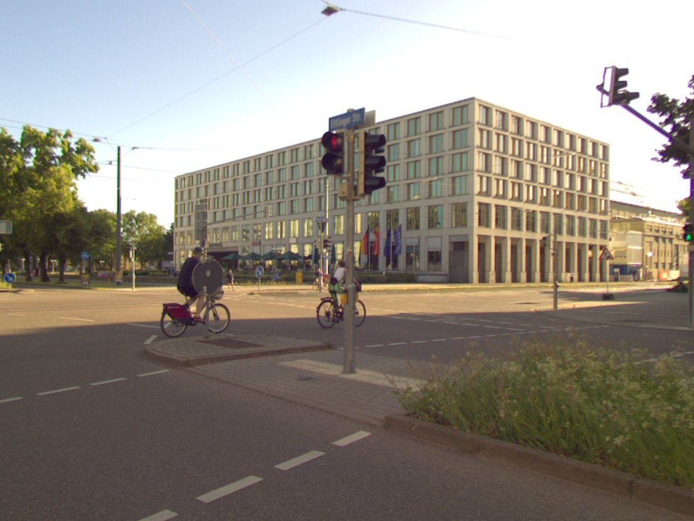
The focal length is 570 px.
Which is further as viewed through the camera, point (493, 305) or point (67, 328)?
point (493, 305)

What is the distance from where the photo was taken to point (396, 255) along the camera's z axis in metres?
74.0

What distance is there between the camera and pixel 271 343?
10.3 meters

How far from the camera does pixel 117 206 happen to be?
1967 inches

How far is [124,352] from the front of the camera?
31.9 ft

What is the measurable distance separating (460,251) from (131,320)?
65693 millimetres

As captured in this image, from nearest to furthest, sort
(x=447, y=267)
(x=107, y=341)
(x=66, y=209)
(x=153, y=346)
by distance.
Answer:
(x=153, y=346), (x=107, y=341), (x=66, y=209), (x=447, y=267)

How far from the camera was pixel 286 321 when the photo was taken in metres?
16.9

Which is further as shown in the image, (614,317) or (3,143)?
(3,143)

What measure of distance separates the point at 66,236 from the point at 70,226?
1094 mm

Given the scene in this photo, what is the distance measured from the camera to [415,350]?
35.1 ft

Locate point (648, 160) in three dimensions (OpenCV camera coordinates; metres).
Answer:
(12.80, -4.14, 25.67)

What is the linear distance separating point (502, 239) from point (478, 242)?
137 inches

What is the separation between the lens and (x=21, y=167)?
186ft

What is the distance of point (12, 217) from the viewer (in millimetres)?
56111

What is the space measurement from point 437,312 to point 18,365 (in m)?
16.8

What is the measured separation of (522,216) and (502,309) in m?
58.6

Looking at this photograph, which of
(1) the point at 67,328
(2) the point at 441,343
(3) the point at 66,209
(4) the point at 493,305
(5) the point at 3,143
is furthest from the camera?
(5) the point at 3,143

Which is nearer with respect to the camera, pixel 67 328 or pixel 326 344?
pixel 326 344

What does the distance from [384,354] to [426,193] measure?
2774 inches

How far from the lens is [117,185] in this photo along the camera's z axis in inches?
1968

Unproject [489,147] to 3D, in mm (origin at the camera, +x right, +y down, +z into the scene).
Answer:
(18331, -14199, 76278)

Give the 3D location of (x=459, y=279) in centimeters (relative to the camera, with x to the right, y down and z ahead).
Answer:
(1490, 246, 7772)
